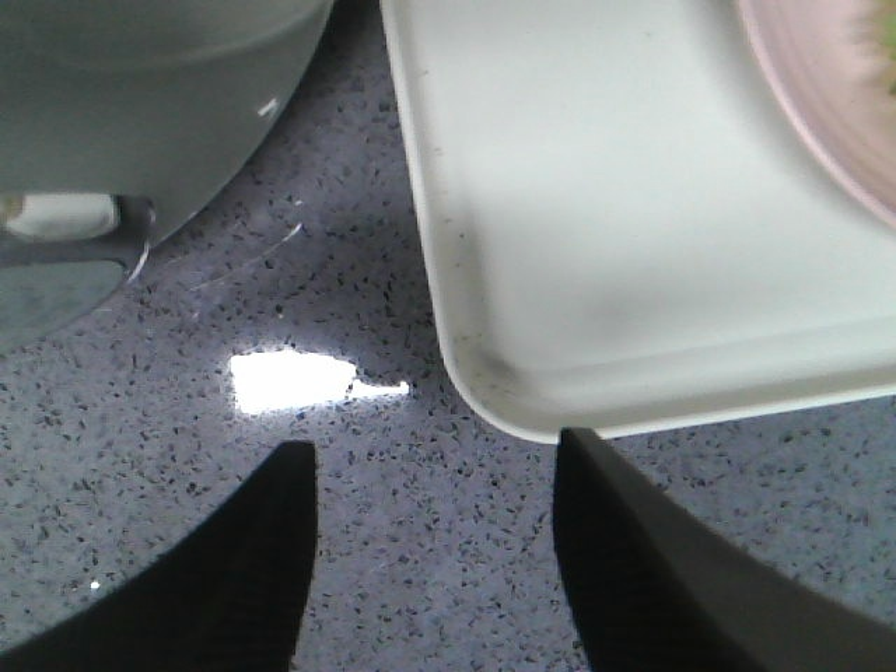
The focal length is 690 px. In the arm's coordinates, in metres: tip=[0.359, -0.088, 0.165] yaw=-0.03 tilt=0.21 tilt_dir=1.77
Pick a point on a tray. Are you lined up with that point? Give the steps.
Tray: pixel (648, 265)
Going straight down, the gripper lands at: (439, 368)
Offset right in the picture ≈ 0.059 m
Offset up in the picture ≈ 0.030 m
Picture right, in the arm's axes = (cos(yaw), sin(yaw)) = (cos(-0.03), sin(-0.03)) = (1.000, -0.030)
Picture up, in the arm's axes = (-sin(yaw), cos(yaw)) = (0.030, 1.000)
Move = offset right * picture right + offset up * picture up = 0.059 * (1.000, -0.030) + 0.030 * (0.030, 1.000) = (0.060, 0.028) m
Goal = tip + move = (0.359, -0.088) + (0.060, 0.028) = (0.419, -0.060) m
Length of the move = sqrt(0.060^2 + 0.028^2) = 0.066 m
Lined up (within 0.02 m)? 0.066 >= 0.02, so no
